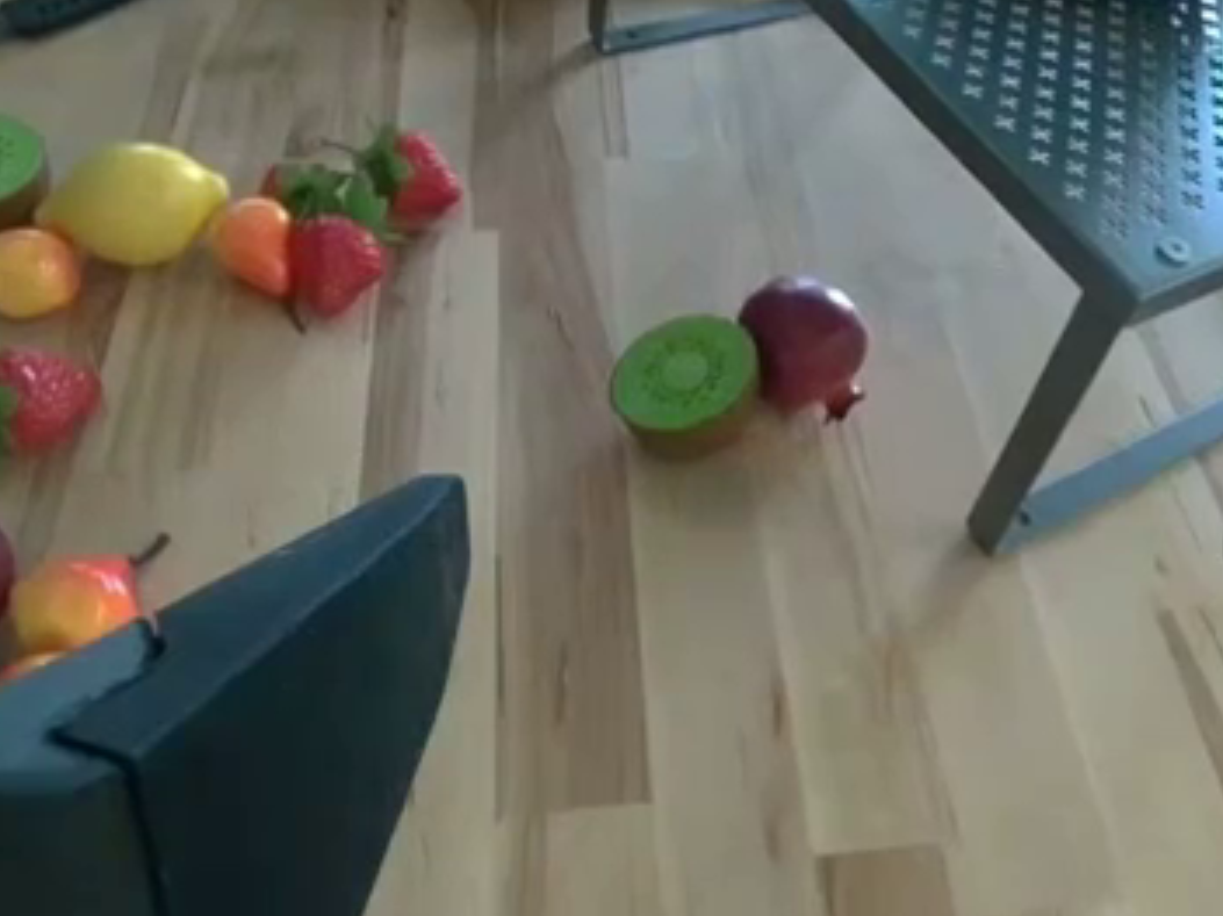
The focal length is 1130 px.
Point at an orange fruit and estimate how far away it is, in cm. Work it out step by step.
Pixel: (26, 276)
Endpoints: (24, 228), (24, 318)
Size in pixels = 318 - 228 = 90 px
Physical size ≈ 3.0 cm
Depth = focal length × physical size / size in pixels = 1130 × 3.0 / 90 = 37.7 cm
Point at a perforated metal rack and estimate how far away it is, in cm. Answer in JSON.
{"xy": [1196, 127], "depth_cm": 34.7}
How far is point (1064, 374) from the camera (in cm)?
32.8
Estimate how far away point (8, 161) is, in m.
0.389
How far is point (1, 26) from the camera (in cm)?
47.5
